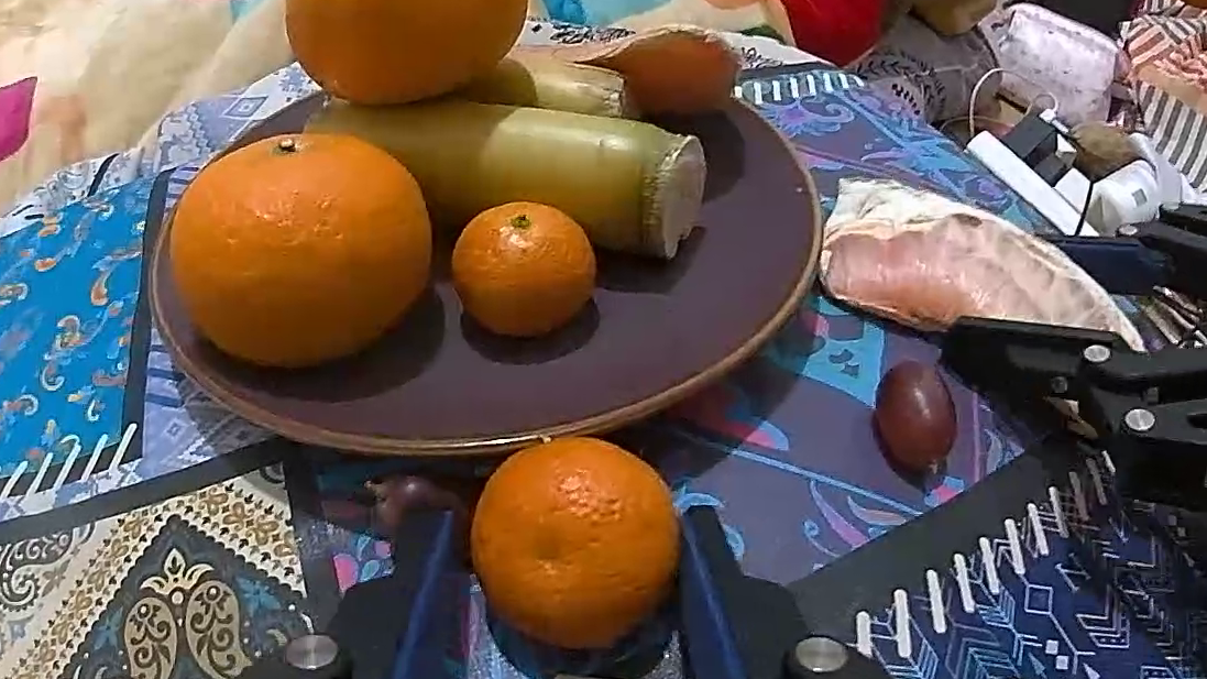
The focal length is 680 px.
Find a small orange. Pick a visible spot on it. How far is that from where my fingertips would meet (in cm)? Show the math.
Where the fingertips would meet: pixel (568, 530), depth ≈ 13.1 cm
Small orange: pixel (575, 543), depth ≈ 10.2 cm
Forward = object depth - fingertip depth = 10.2 - 13.1 = -2.9 cm
Right of the fingertips ≈ 0.1 cm
Down from the fingertips ≈ -0.6 cm
Distance = sqrt(forward^2 + right^2 + down^2) = sqrt((-2.9)^2 + 0.1^2 + (-0.6)^2) = 3.0 cm
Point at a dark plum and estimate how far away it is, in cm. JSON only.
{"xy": [913, 415], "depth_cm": 14.0}
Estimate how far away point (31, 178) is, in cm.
33.7
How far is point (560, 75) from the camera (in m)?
0.191
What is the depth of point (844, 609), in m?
0.121
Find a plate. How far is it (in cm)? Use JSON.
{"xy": [722, 305], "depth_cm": 16.3}
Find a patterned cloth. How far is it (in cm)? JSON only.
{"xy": [18, 611], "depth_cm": 11.3}
